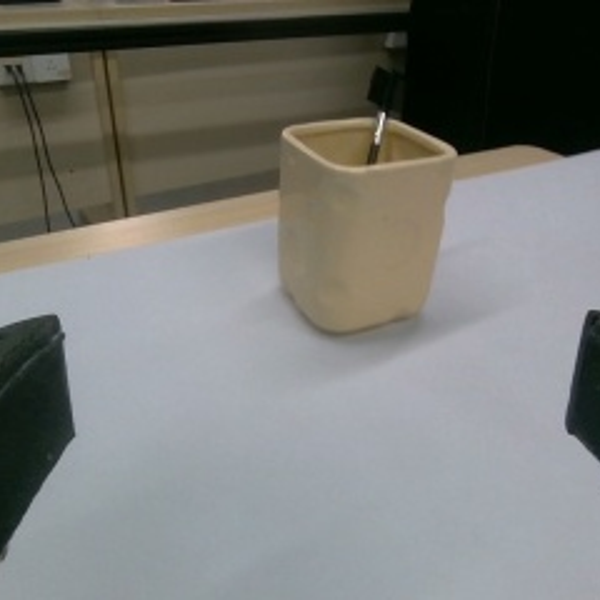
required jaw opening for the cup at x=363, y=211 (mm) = 94
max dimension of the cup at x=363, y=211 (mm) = 134
